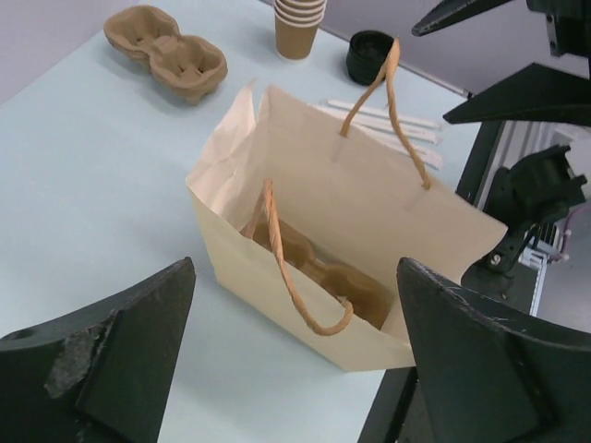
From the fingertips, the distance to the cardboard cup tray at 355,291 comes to 31 centimetres.
